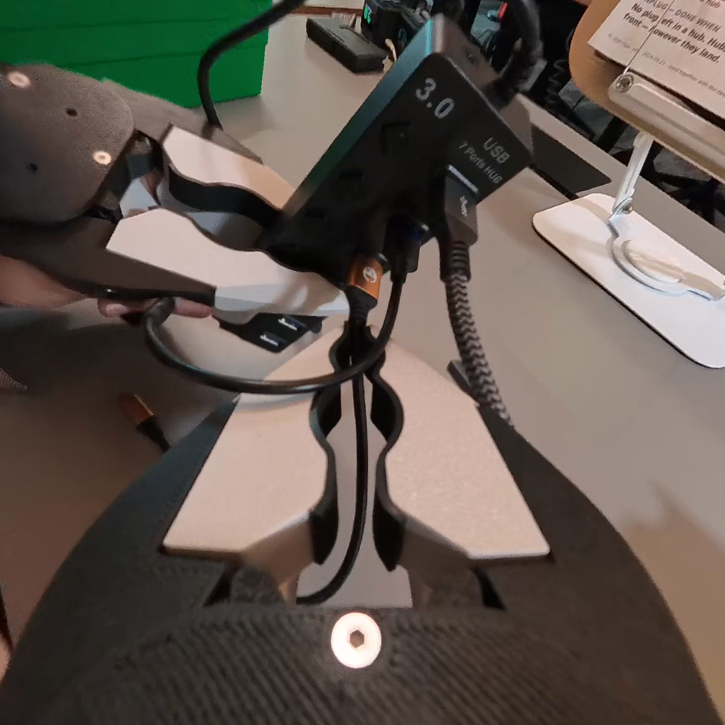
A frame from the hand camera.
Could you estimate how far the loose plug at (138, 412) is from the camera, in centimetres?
22.6 centimetres.

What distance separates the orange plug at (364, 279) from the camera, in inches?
6.2 inches.

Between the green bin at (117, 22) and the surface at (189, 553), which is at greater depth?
The green bin at (117, 22).

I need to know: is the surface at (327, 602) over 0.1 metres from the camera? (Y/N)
Y.

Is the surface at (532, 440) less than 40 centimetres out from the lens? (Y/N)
Y.

